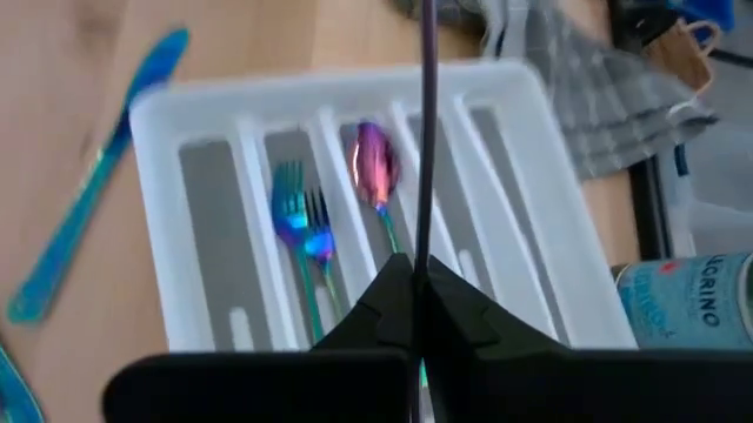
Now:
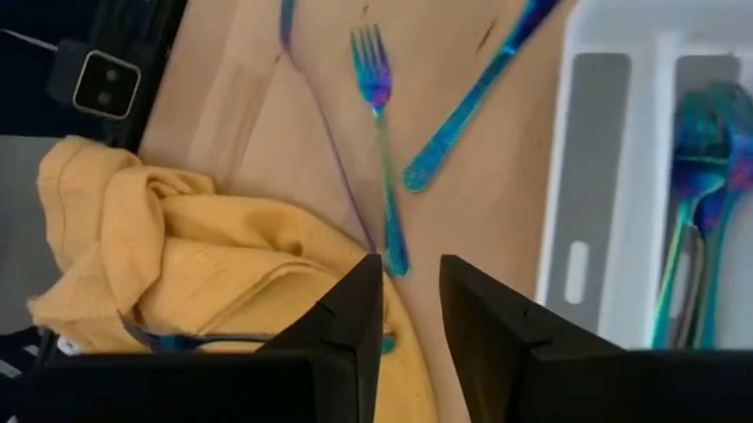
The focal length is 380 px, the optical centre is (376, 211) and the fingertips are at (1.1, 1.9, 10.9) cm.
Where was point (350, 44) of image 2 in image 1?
out of view
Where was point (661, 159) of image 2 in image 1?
[263, 212]
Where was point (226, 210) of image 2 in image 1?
out of view
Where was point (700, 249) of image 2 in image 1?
[328, 279]
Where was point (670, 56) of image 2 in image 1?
[252, 135]
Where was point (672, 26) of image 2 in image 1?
[245, 111]
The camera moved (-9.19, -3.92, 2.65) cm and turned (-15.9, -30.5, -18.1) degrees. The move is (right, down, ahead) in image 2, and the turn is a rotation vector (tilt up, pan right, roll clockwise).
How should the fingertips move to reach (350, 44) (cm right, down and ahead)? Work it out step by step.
Same point in image 1: out of view, so can't triangulate
Depth by eye: about 28.0 cm
Right of the camera: about -2.0 cm
Down from the camera: about -12.5 cm
From the fingertips = (right, down, depth) - fingertips = (-2.0, -12.5, 28.0) - (1.1, 1.9, 10.9) = (-3.1, -14.4, 17.1) cm
Would the fingertips close on that exact spot? no
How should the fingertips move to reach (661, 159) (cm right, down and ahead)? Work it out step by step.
Same point in image 1: (263, 212)
Lens distortion: small
Corrected for the turn = (263, 212) rotated by (15.9, 30.5, 18.1) degrees = (491, 100)
Shift in x = 491 - 661 = -170 px
Pixels from centre = 491 - 376 = 115 px
Depth = (focal length * move right - pixels from centre * move ahead) / shift = (380 * (-9.19) - 115 * 2.65) / (-170) = (-3492.2 - 304.75) / (-170) = -3796.95 / (-170) = 22.3 cm
Right of the camera: about 16.9 cm
Down from the camera: about -3.2 cm
From the fingertips = (right, down, depth) - fingertips = (16.9, -3.2, 22.3) - (1.1, 1.9, 10.9) = (15.8, -5.1, 11.4) cm
Would the fingertips close on that exact spot? no
